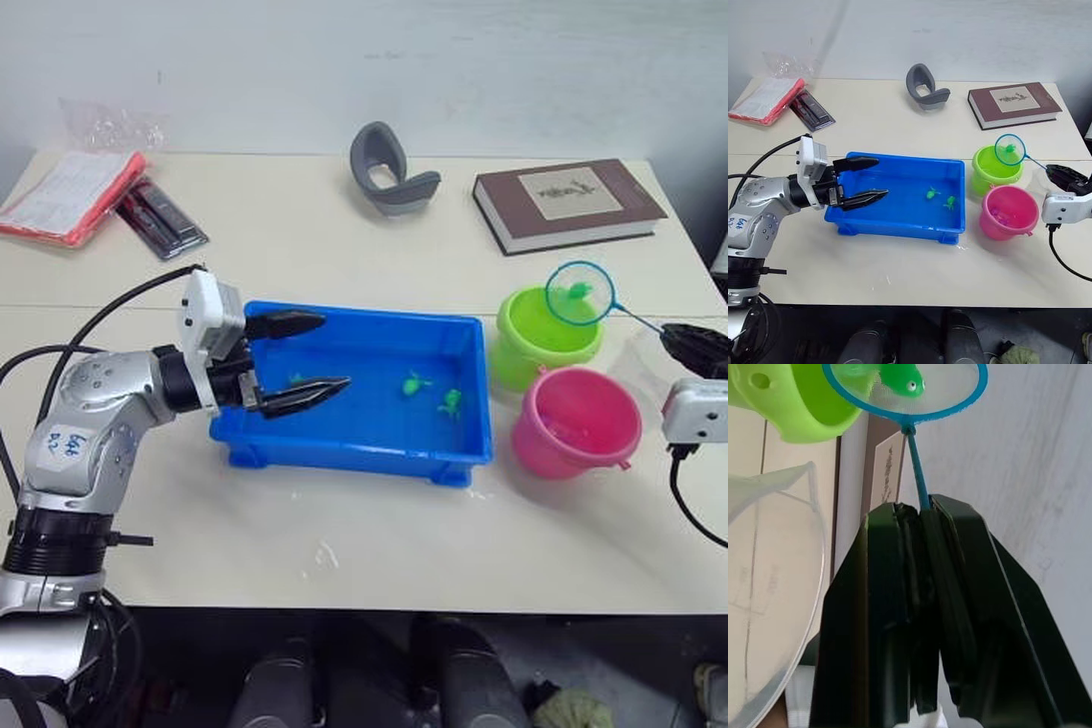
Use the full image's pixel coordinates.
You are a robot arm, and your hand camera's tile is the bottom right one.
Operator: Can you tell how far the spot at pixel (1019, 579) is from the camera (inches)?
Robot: 2.6 in
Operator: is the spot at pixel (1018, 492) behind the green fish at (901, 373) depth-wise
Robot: yes
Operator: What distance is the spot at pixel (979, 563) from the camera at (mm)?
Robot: 66 mm
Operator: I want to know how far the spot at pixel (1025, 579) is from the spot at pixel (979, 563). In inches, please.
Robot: 0.3 in
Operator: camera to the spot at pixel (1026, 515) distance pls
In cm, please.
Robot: 64.8 cm
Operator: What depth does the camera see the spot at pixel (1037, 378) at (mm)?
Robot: 570 mm
